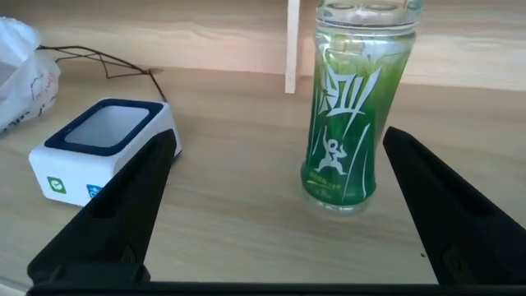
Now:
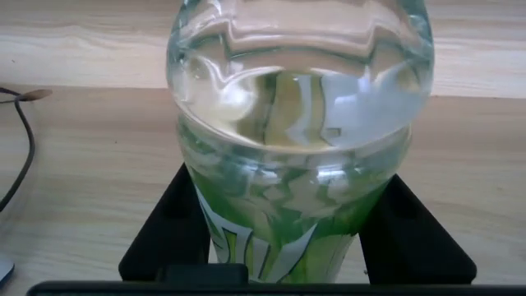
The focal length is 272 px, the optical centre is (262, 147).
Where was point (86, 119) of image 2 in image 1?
[194, 86]
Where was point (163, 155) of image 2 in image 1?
[256, 107]
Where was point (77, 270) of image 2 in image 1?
[217, 155]
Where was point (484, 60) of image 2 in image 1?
[505, 53]
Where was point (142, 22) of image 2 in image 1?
[239, 20]
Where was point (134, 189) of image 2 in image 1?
[240, 123]
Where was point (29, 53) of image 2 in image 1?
[152, 41]
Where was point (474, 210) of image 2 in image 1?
[479, 145]
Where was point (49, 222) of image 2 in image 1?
[191, 135]
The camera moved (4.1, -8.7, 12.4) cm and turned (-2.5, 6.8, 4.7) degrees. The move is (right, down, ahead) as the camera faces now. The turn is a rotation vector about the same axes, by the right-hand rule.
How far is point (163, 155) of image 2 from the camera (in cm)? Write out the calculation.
Match in image 1: (256, 107)
Lens distortion: small
Without the rotation = (256, 107) rotated by (2.5, -6.8, -4.7) degrees = (220, 96)
Disparity in y = 96 - 155 = -59 px
Pixels from centre = 96 - 147 = -51 px
Depth = (focal length × move down - pixels from centre × move ahead) / disparity = (272 × (-8.7) - (-51) × 12.4) / (-59) = (-2366.4 - (-632.4)) / (-59) = -1734 / (-59) = 29.4 cm
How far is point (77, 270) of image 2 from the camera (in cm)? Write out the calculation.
Match in image 1: (217, 155)
Lens distortion: small
Without the rotation = (217, 155) rotated by (2.5, -6.8, -4.7) degrees = (183, 148)
Disparity in y = 148 - 270 = -122 px
Pixels from centre = 148 - 147 = 1 px
Depth = (focal length × move down - pixels from centre × move ahead) / disparity = (272 × (-8.7) - 1 × 12.4) / (-122) = (-2366.4 - 12.4) / (-122) = -2378.8 / (-122) = 19.5 cm
